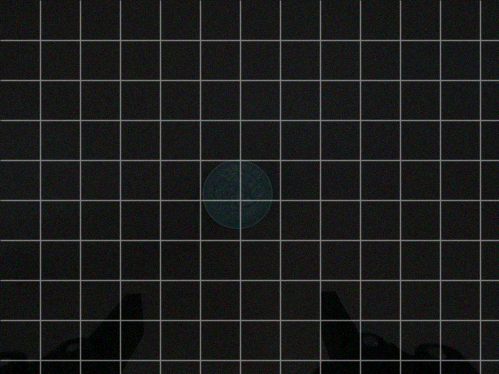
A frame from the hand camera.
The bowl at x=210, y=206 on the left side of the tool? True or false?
true
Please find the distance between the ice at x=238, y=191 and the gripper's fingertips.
438 millimeters
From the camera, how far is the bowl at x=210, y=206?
593 millimeters
